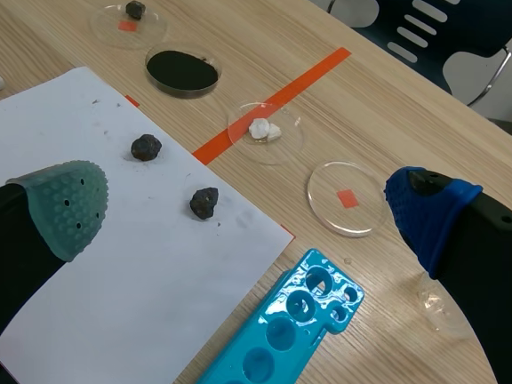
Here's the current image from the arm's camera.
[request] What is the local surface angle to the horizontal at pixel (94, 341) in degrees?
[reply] 1
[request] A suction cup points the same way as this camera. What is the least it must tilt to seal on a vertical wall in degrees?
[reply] 57
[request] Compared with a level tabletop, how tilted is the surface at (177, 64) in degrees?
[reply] 3
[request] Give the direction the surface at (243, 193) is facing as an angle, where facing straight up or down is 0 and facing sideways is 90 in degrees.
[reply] 0
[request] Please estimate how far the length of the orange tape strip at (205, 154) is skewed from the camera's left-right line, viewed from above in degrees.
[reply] 50
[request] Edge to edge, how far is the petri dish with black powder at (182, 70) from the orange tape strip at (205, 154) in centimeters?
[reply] 4.7
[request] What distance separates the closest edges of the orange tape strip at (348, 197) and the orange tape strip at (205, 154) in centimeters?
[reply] 12.1
